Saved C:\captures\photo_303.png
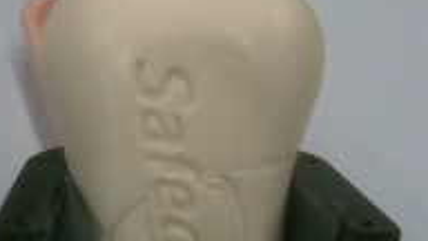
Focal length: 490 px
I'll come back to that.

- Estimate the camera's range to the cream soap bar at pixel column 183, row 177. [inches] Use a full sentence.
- The camera sees the cream soap bar at pixel column 183, row 177 at a depth of 3.2 inches.
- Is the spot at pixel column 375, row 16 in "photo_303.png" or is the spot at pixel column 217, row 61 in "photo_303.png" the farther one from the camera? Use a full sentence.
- Of the pair the spot at pixel column 375, row 16 in "photo_303.png" and the spot at pixel column 217, row 61 in "photo_303.png", the one farther out is the spot at pixel column 375, row 16 in "photo_303.png".
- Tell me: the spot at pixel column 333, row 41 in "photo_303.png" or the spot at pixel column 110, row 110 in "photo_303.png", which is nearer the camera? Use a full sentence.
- Between the spot at pixel column 110, row 110 in "photo_303.png" and the spot at pixel column 333, row 41 in "photo_303.png", the nearer to the camera turns out to be the spot at pixel column 110, row 110 in "photo_303.png".
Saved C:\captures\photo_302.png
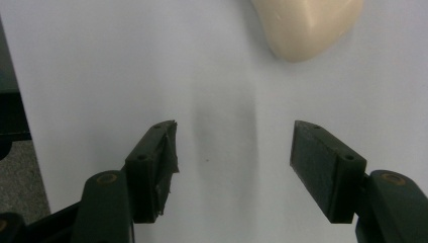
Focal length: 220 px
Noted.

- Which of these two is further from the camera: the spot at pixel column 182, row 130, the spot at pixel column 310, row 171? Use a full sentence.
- As for the spot at pixel column 182, row 130 and the spot at pixel column 310, row 171, the farther away is the spot at pixel column 182, row 130.
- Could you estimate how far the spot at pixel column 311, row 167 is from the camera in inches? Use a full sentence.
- The distance between the lens and the spot at pixel column 311, row 167 is 3.4 inches.
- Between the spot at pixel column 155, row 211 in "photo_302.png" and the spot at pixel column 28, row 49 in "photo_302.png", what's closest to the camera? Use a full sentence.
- From the camera's viewpoint, the closer of the spot at pixel column 155, row 211 in "photo_302.png" and the spot at pixel column 28, row 49 in "photo_302.png" is the spot at pixel column 155, row 211 in "photo_302.png".
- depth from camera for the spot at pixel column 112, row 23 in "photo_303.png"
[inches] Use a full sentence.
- The spot at pixel column 112, row 23 in "photo_303.png" has a depth from the camera of 3.0 inches.
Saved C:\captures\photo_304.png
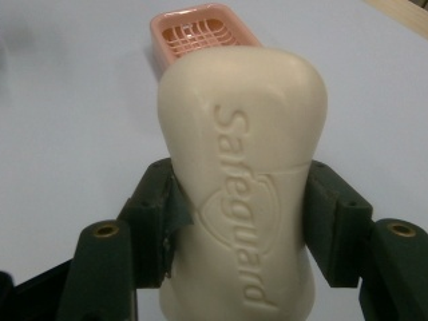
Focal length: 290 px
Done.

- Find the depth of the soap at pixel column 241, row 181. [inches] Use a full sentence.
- From the look of it, the soap at pixel column 241, row 181 is 3.2 inches from the camera.
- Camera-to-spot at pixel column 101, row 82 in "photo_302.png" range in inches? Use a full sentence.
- The estimated depth of the spot at pixel column 101, row 82 in "photo_302.png" from the camera is 5.4 inches.
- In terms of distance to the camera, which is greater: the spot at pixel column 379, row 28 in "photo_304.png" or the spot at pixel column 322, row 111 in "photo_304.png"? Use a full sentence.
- Checking the spot at pixel column 379, row 28 in "photo_304.png" against the spot at pixel column 322, row 111 in "photo_304.png", the farther from the camera turns out to be the spot at pixel column 379, row 28 in "photo_304.png".
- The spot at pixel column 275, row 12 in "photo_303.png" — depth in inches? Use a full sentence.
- The distance from the camera to the spot at pixel column 275, row 12 in "photo_303.png" comes out to 3.2 inches.
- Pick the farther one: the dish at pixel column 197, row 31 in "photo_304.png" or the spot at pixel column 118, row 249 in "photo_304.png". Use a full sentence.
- Between the spot at pixel column 118, row 249 in "photo_304.png" and the dish at pixel column 197, row 31 in "photo_304.png", the one that lies farther from the camera is the dish at pixel column 197, row 31 in "photo_304.png".
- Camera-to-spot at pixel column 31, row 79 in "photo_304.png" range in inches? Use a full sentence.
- The range from the camera to the spot at pixel column 31, row 79 in "photo_304.png" is 11.1 inches.
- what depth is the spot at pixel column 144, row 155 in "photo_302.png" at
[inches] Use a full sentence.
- The spot at pixel column 144, row 155 in "photo_302.png" is at a depth of 2.8 inches.
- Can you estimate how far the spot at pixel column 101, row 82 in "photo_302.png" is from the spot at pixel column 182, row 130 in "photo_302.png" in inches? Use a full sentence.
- The spot at pixel column 182, row 130 in "photo_302.png" and the spot at pixel column 101, row 82 in "photo_302.png" sit about 2.4 inches from each other.
